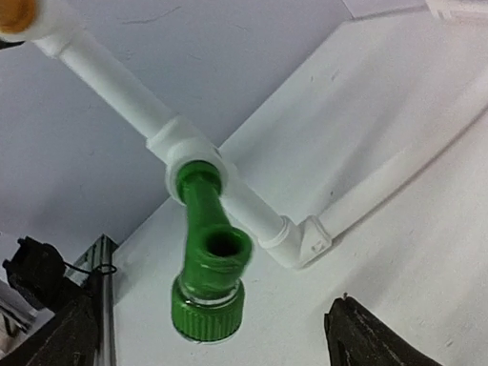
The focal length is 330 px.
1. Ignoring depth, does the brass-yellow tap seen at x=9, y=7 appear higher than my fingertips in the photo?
yes
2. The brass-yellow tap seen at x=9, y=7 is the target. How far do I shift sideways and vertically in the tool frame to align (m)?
0.109 m left, 0.096 m up
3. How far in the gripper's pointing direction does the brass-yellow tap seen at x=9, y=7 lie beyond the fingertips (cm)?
10.0 cm
